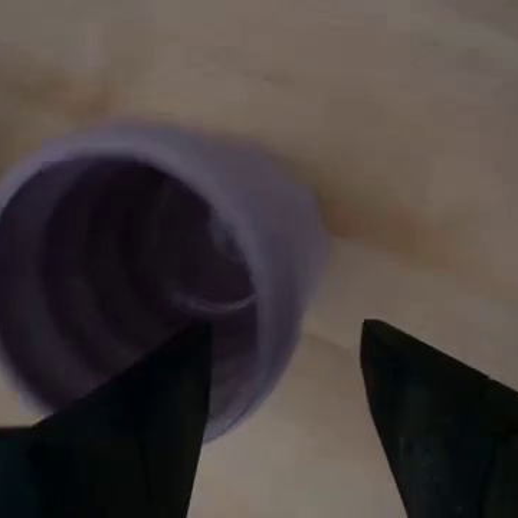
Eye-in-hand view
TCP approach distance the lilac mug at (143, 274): 6.5 centimetres
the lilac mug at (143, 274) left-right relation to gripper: left
